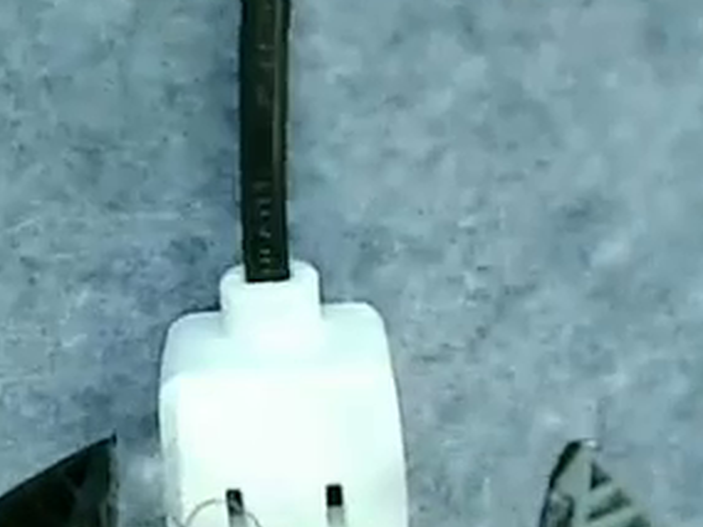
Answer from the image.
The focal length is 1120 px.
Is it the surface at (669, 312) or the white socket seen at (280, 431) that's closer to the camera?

white socket seen at (280, 431)

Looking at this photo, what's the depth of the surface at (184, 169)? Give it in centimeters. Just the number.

13.0

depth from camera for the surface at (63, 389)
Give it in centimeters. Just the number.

14.2

